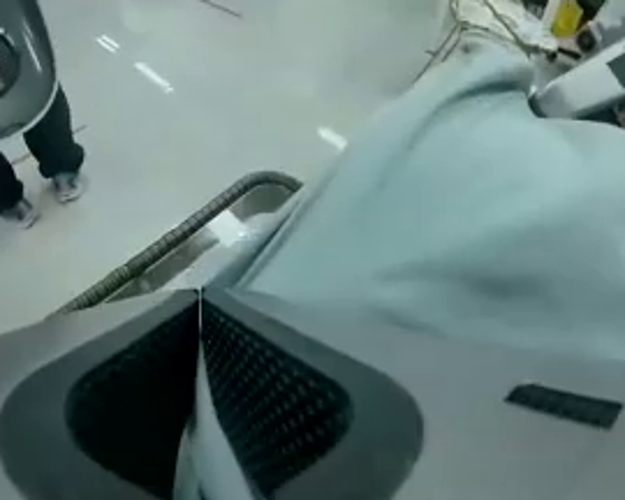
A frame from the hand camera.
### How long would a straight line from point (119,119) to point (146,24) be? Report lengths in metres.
0.94 m

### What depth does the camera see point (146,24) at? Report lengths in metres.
1.63 m

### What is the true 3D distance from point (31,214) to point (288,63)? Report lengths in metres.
1.33 m

